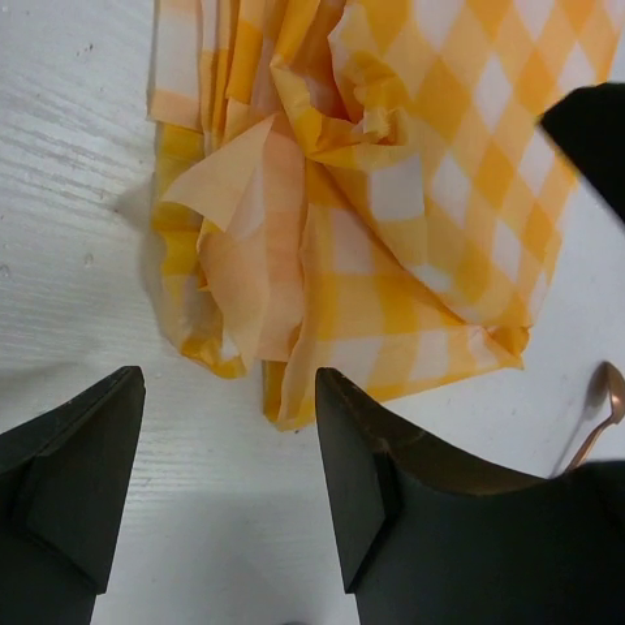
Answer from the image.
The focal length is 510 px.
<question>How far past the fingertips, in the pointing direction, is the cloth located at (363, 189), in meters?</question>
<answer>Approx. 0.063 m.</answer>
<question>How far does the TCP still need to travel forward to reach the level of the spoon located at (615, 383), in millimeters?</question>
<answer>Approx. 136 mm.</answer>
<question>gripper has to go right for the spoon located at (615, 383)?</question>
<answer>Yes.</answer>
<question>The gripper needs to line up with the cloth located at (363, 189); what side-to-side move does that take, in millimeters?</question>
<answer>43 mm right.</answer>
